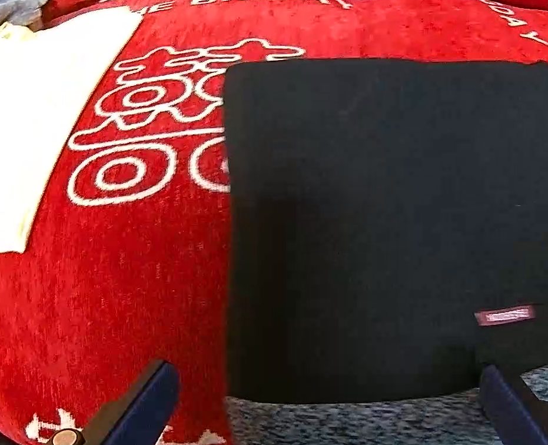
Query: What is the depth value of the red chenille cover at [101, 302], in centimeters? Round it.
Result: 19
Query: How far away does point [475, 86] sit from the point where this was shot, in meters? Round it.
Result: 0.16
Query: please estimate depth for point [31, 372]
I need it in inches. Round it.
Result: 7
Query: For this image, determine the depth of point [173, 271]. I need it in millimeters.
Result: 197
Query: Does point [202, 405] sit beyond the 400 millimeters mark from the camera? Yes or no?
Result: no
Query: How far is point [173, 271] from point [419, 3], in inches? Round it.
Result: 16
